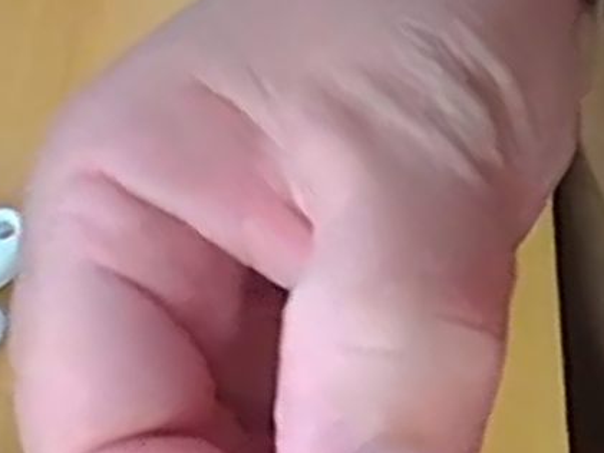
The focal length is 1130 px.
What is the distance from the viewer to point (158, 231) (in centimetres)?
13.2

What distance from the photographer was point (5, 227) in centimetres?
25.7

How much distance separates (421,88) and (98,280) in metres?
0.043

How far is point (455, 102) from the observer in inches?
5.11

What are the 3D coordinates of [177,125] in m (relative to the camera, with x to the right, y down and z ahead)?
(-0.015, -0.012, 0.135)

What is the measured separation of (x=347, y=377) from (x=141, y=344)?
2.8cm

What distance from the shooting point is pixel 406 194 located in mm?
120

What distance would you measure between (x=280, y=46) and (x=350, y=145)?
0.020m

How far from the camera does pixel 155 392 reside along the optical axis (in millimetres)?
128

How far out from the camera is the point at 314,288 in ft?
0.384

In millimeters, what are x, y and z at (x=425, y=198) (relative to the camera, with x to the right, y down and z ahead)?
(13, -3, 120)

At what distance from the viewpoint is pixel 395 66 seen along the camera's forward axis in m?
0.134

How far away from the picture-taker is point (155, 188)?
0.133m

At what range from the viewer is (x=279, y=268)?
13.7 centimetres

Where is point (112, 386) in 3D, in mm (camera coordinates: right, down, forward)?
(-21, 18, 126)

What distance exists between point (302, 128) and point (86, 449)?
0.144ft
